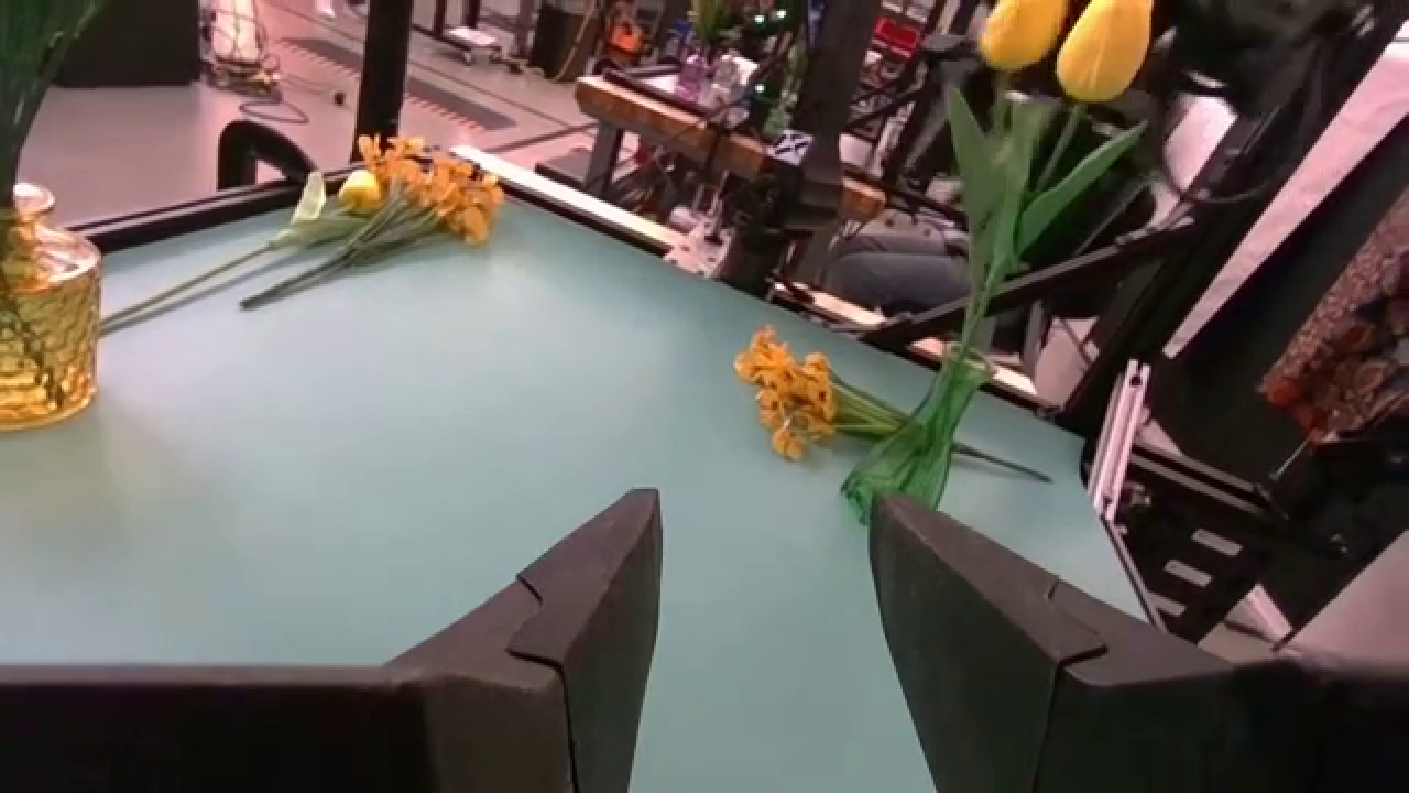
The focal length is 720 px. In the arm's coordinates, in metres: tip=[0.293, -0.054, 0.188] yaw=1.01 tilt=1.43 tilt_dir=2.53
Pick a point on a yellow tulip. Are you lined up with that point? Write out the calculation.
Yellow tulip: at (1108, 40)
Spot straight below the gripper: below the picture
Gap right in the picture ≈ 0.147 m
Gap up in the picture ≈ 0.288 m
Picture right, in the arm's axes = (cos(yaw), sin(yaw)) = (cos(1.01), sin(1.01)) = (0.532, 0.847)
Picture up, in the arm's axes = (-sin(yaw), cos(yaw)) = (-0.847, 0.532)
Move = gap right × picture right + gap up × picture up = 0.147 × (0.532, 0.847) + 0.288 × (-0.847, 0.532) = (-0.166, 0.278) m
Target = tip + move = (0.293, -0.054) + (-0.166, 0.278) = (0.127, 0.224) m
Length of the move = √((-0.166)² + 0.278²) = 0.324 m
Lined up (within 0.02 m)? 0.324 ≥ 0.02, so no
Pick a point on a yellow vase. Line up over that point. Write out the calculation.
Yellow vase: at (51, 261)
Spot straight below the gripper: below the picture
Gap right in the picture ≈ -0.275 m
Gap up in the picture ≈ 0.216 m
Picture right, in the arm's axes = (cos(yaw), sin(yaw)) = (cos(1.01), sin(1.01)) = (0.532, 0.847)
Picture up, in the arm's axes = (-sin(yaw), cos(yaw)) = (-0.847, 0.532)
Move = gap right × picture right + gap up × picture up = -0.275 × (0.532, 0.847) + 0.216 × (-0.847, 0.532) = (-0.329, -0.118) m
Target = tip + move = (0.293, -0.054) + (-0.329, -0.118) = (-0.036, -0.172) m
Length of the move = √((-0.329)² + (-0.118)²) = 0.350 m
Lined up before the move (within 0.02 m)? 0.350 ≥ 0.02, so no
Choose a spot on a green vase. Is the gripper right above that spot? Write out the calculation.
Green vase: at (903, 465)
Spot straight below the gripper: below the picture
Gap right in the picture ≈ 0.181 m
Gap up in the picture ≈ 0.321 m
Picture right, in the arm's axes = (cos(yaw), sin(yaw)) = (cos(1.01), sin(1.01)) = (0.532, 0.847)
Picture up, in the arm's axes = (-sin(yaw), cos(yaw)) = (-0.847, 0.532)
Move = gap right × picture right + gap up × picture up = 0.181 × (0.532, 0.847) + 0.321 × (-0.847, 0.532) = (-0.176, 0.324) m
Target = tip + move = (0.293, -0.054) + (-0.176, 0.324) = (0.117, 0.270) m
Length of the move = √((-0.176)² + 0.324²) = 0.369 m
Lined up (within 0.02 m)? 0.369 ≥ 0.02, so no
